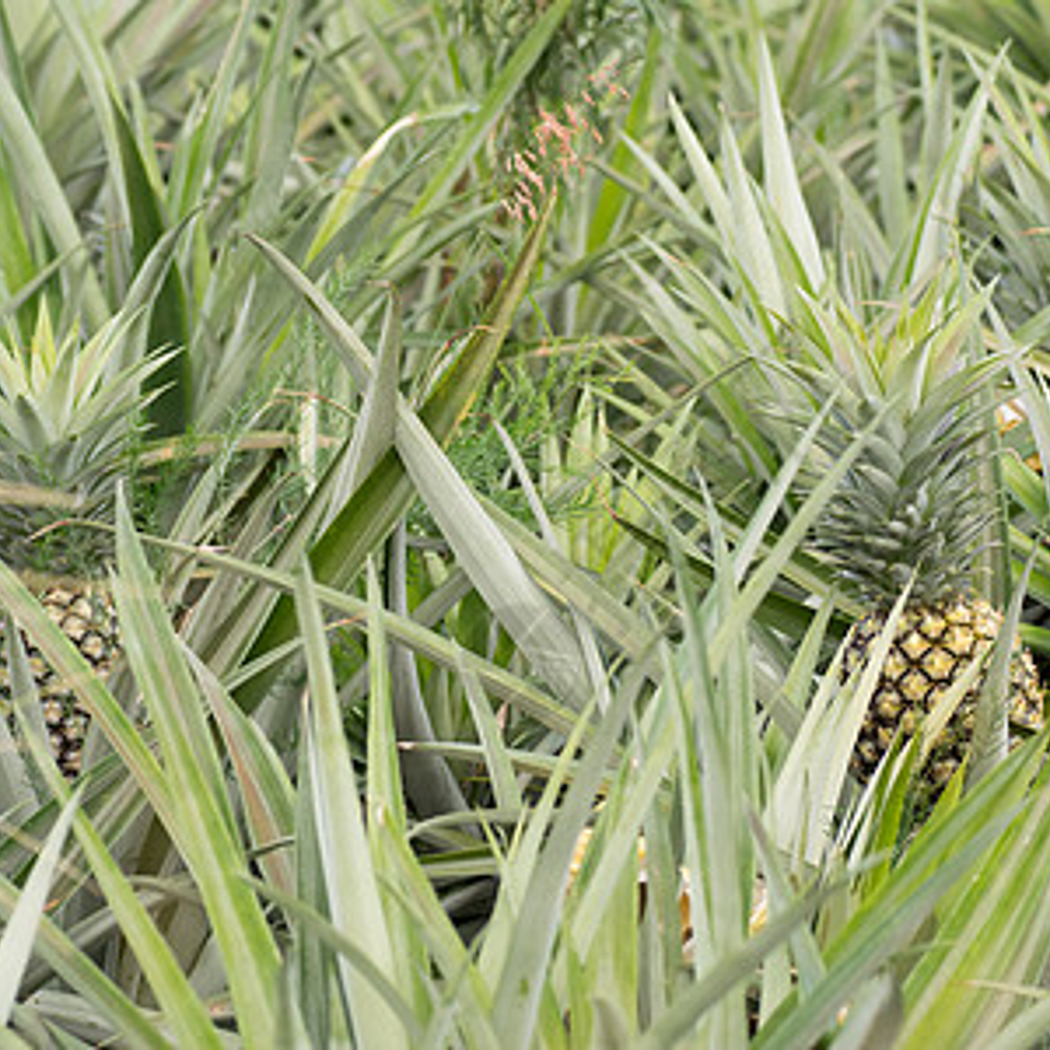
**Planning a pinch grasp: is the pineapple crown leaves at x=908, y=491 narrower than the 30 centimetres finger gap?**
Yep

